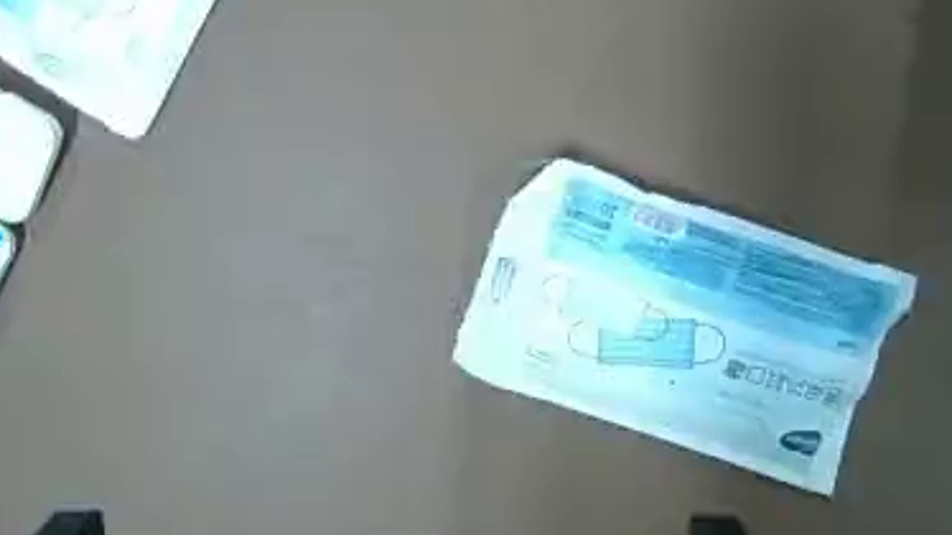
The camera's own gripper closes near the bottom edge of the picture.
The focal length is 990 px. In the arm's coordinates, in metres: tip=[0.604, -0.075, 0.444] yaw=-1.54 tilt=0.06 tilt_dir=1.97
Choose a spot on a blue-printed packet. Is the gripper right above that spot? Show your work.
Blue-printed packet: at (686, 324)
Where the gripper would land: (498, 185)
Offset right in the image ≈ 0.111 m
Offset up in the image ≈ -0.080 m
Image right, in the arm's axes = (cos(yaw), sin(yaw)) = (cos(-1.54), sin(-1.54)) = (0.031, -1.000)
Image up, in the arm's axes = (-sin(yaw), cos(yaw)) = (1.000, 0.031)
Move = offset right * image right + offset up * image up = 0.111 * (0.031, -1.000) + (-0.080) * (1.000, 0.031) = (-0.077, -0.113) m
Target = tip + move = (0.604, -0.075) + (-0.077, -0.113) = (0.527, -0.188) m
Distance to move = sqrt((-0.077)^2 + (-0.113)^2) = 0.137 m
Lined up (within 0.02 m)? 0.137 >= 0.02, so no
